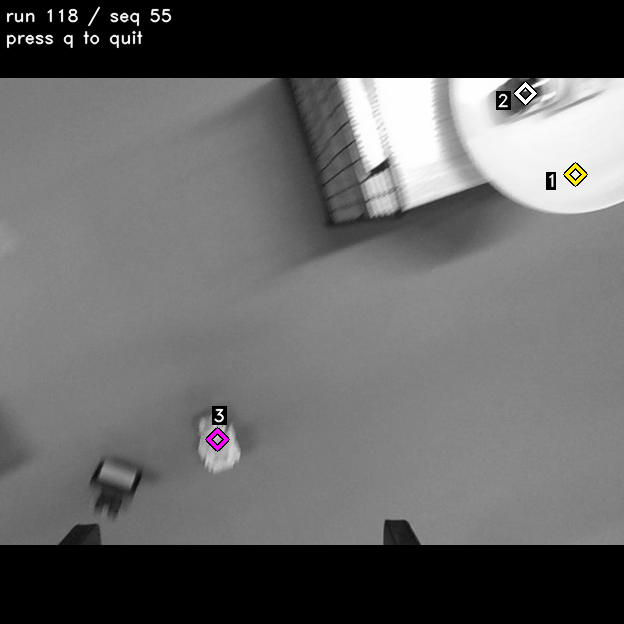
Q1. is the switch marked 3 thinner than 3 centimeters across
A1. no

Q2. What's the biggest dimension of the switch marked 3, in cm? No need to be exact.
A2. 7

